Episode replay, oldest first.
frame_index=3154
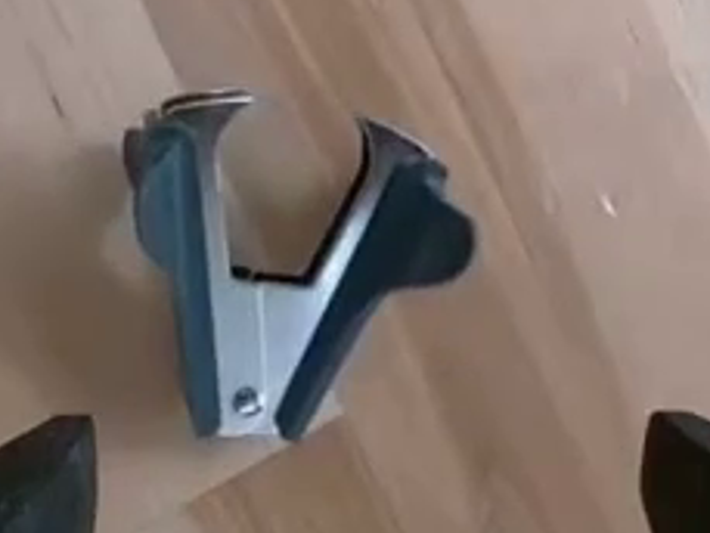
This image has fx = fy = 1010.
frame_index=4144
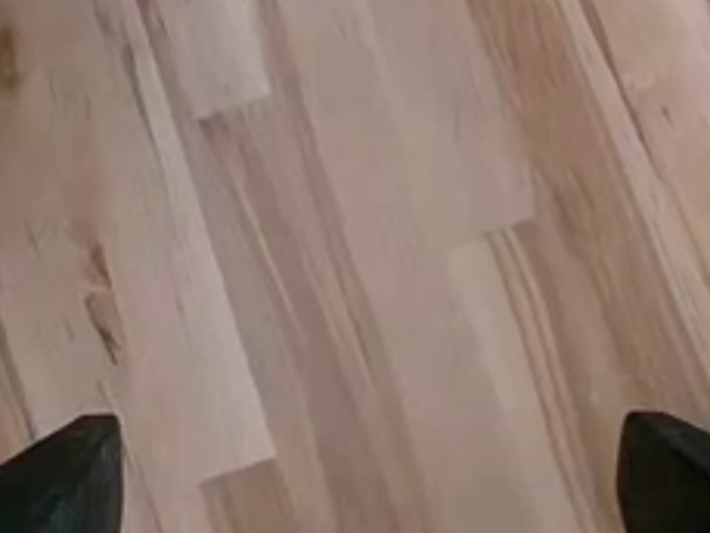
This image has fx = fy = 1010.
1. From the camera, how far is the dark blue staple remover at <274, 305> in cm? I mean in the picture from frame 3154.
15.7 cm
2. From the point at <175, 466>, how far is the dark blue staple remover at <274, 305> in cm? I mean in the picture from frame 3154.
3.5 cm
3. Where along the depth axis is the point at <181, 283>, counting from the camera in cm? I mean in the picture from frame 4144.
40.5 cm
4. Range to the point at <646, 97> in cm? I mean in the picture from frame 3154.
19.9 cm
